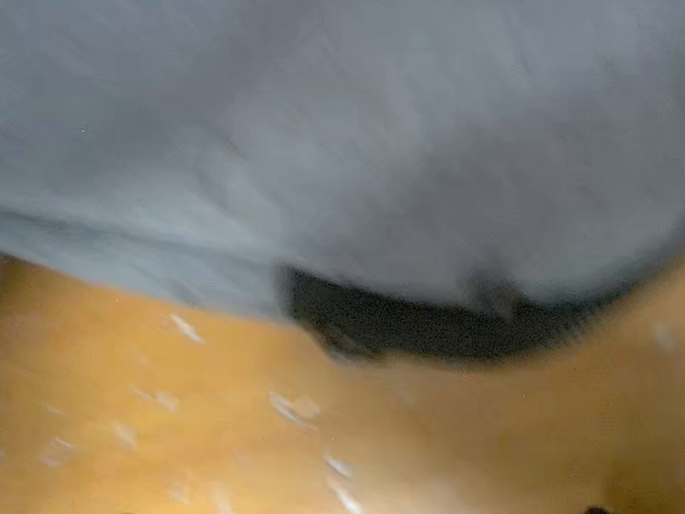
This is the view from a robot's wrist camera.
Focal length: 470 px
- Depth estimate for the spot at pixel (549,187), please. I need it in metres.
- Its depth is about 0.107 m.
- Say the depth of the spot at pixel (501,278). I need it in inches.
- Around 4.4 in.
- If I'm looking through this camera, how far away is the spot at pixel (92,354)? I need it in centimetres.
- Estimated at 16.7 cm.
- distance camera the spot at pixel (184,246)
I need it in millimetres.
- Depth: 139 mm.
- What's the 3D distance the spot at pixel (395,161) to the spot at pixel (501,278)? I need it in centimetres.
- About 3.7 cm apart.
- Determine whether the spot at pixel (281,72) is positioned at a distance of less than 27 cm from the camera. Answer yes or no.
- Yes
